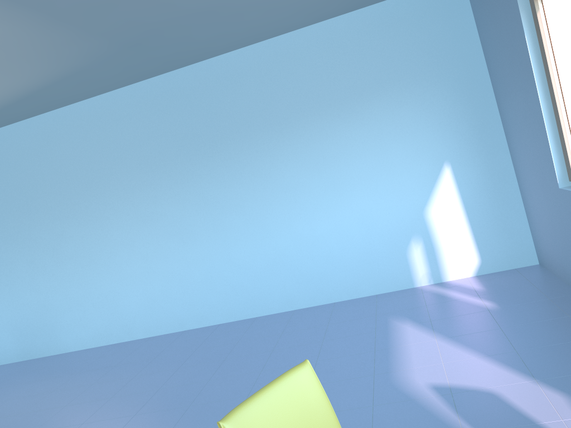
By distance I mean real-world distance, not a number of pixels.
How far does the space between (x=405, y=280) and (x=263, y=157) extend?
170cm

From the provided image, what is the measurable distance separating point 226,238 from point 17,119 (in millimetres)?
2535

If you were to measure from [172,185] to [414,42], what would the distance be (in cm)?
257

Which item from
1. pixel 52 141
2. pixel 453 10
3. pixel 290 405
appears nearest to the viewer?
pixel 290 405

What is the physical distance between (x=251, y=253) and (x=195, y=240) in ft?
1.88

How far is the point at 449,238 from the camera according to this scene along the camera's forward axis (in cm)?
423

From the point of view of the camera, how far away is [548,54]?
2.94 m

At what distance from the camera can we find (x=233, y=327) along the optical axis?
4575mm

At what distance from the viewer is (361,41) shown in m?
4.40

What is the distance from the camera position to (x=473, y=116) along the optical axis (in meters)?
4.19

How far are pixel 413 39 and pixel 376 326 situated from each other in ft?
8.14

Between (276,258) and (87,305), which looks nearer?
(276,258)

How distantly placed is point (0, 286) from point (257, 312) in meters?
2.95

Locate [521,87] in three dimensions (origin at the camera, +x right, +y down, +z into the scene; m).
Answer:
(1.62, -0.86, 3.38)

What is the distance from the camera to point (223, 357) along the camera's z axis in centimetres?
383

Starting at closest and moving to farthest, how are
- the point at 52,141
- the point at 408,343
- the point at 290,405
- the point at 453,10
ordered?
the point at 290,405
the point at 408,343
the point at 453,10
the point at 52,141

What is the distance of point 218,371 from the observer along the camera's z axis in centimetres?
355

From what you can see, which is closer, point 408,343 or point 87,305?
point 408,343

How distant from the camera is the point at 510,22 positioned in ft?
10.7

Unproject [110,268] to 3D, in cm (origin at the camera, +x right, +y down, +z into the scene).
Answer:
(-179, 56, 506)

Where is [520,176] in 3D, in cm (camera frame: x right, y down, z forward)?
(189, -30, 397)

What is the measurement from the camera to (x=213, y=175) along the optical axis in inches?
185
